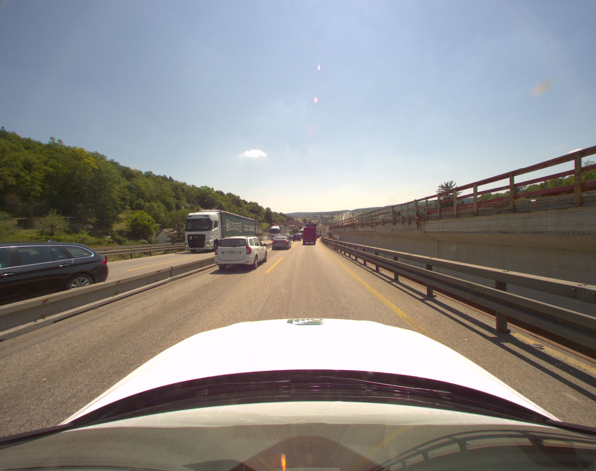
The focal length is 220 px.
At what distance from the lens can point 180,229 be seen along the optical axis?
60.3 meters

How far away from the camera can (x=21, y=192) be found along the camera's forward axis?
54528 millimetres

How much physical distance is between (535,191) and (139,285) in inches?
521

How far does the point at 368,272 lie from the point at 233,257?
5416 millimetres

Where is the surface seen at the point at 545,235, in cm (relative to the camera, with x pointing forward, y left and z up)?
(761, -832, -4)

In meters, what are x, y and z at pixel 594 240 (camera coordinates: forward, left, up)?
(6.54, -8.57, -0.18)

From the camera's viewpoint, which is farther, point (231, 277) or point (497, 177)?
point (497, 177)

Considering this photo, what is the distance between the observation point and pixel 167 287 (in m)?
6.93

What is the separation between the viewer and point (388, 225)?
69.2 feet

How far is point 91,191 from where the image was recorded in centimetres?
6097

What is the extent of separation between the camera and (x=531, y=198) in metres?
8.48

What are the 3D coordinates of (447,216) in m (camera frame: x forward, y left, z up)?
(12.62, -8.22, 0.98)

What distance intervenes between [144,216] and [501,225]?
84285 mm

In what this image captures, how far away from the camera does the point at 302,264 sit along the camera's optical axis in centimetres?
1141

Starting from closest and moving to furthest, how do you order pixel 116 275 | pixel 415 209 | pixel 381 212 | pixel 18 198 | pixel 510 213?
1. pixel 116 275
2. pixel 510 213
3. pixel 415 209
4. pixel 381 212
5. pixel 18 198

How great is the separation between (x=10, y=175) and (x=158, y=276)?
247ft

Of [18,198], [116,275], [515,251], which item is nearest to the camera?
[116,275]

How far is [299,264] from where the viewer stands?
11429 mm

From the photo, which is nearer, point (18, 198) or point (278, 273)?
point (278, 273)

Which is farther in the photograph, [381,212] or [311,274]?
[381,212]

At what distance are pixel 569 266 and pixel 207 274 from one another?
1330 cm

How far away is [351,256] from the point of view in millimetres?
15403

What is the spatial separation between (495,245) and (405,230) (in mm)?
7057
